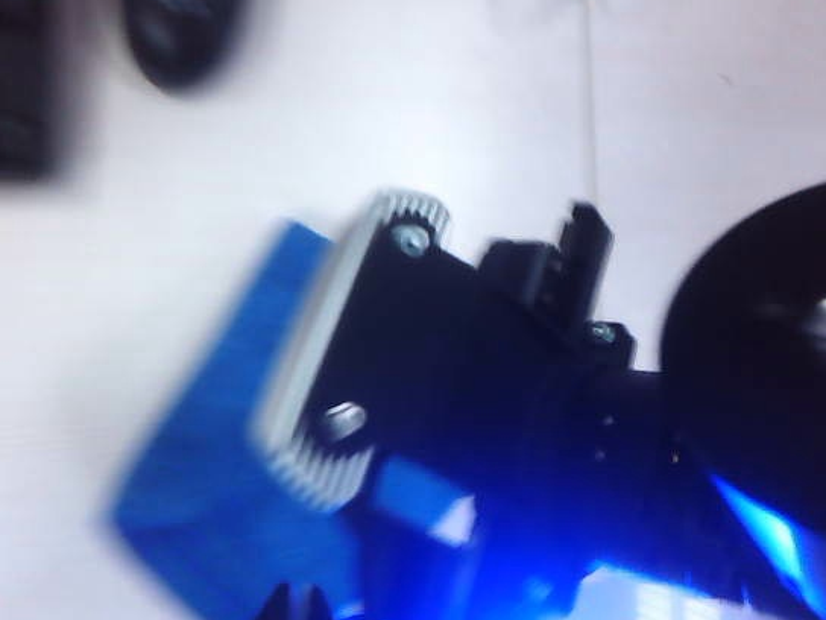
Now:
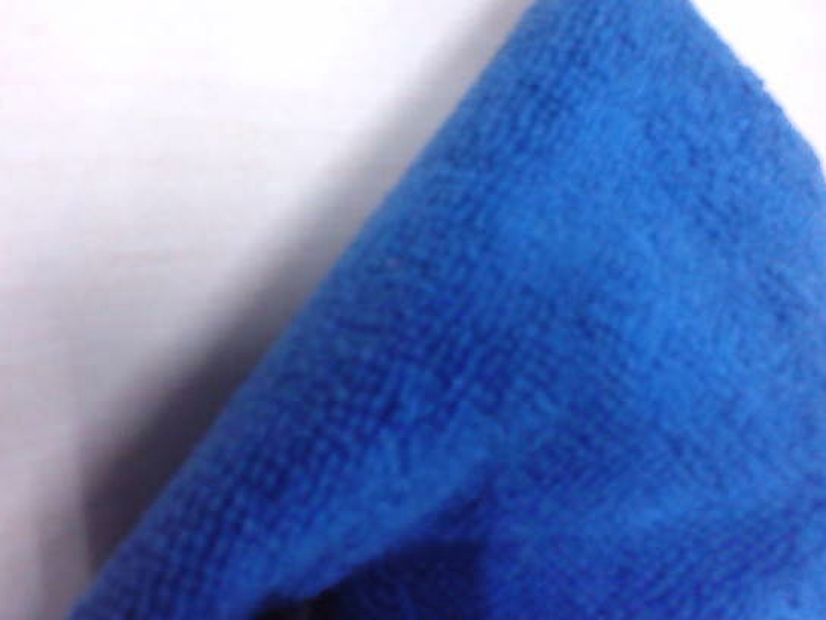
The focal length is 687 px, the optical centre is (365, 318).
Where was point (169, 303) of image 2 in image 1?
[182, 315]
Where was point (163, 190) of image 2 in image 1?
[183, 284]
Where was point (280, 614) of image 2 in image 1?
on the gripper
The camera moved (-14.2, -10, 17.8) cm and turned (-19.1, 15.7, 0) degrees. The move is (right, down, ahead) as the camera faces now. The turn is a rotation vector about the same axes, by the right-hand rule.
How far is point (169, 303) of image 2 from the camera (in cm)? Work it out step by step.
In image 1: (182, 315)
Lens distortion: small
Without the rotation = (182, 315) rotated by (19.1, -15.7, 0) degrees = (-64, 59)
Shift in y = 59 - 303 = -244 px
Pixels from centre = 59 - 318 = -259 px
Depth = (focal length * move down - pixels from centre * move ahead) / shift = (687 * (-10) - (-259) * 17.8) / (-244) = (-6870 - (-4610.2)) / (-244) = -2259.8 / (-244) = 9.3 cm
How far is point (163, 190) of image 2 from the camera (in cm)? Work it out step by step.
In image 1: (183, 284)
Lens distortion: small
Without the rotation = (183, 284) rotated by (19.1, -15.7, 0) degrees = (-68, 19)
Shift in x = -68 - 163 = -231 px
Pixels from centre = -68 - 365 = -433 px
Depth = (focal length * move right - pixels from centre * move ahead) / shift = (687 * (-14.2) - (-433) * 17.8) / (-231) = (-9755.4 - (-7707.4)) / (-231) = -2048 / (-231) = 8.9 cm
